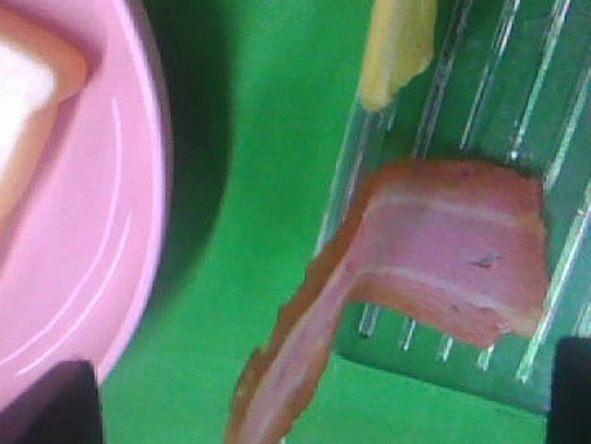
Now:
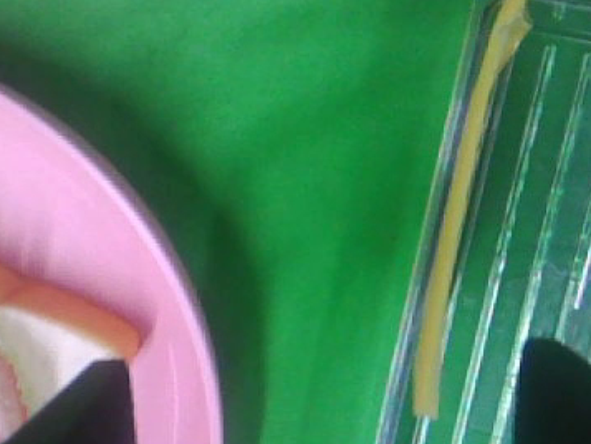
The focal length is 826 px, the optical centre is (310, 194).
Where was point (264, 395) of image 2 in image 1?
[231, 144]
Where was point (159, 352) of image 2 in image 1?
[111, 84]
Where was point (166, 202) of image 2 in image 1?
out of view
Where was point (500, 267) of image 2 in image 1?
[515, 2]
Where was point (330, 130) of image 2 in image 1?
out of view
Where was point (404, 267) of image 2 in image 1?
out of view
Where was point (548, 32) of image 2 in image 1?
out of view
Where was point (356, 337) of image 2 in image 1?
[337, 82]
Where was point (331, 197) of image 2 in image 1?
out of view
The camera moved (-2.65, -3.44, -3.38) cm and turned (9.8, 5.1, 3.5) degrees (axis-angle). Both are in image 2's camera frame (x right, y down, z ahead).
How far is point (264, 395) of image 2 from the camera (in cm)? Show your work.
Same point in image 1: (231, 144)
Lens distortion: small
Corrected for the turn = (231, 144) rotated by (-9.8, -5.1, -3.5) degrees = (157, 293)
Parallax in x = 157 - 264 = -107 px
Pixels from centre = 157 - 310 = -153 px
Depth = (focal length * move right - pixels from centre * move ahead) / parallax = (826 * (-2.65) - (-153) * (-3.38)) / (-107) = (-2188.9 - 517.14) / (-107) = -2706.04 / (-107) = 25.3 cm
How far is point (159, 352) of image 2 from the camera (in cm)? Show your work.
Same point in image 1: (111, 84)
Lens distortion: small
Corrected for the turn = (111, 84) rotated by (-9.8, -5.1, -3.5) degrees = (31, 240)
Parallax in x = 31 - 159 = -128 px
Pixels from centre = 31 - 310 = -279 px
Depth = (focal length * move right - pixels from centre * move ahead) / parallax = (826 * (-2.65) - (-279) * (-3.38)) / (-128) = (-2188.9 - 943.02) / (-128) = -3131.92 / (-128) = 24.5 cm
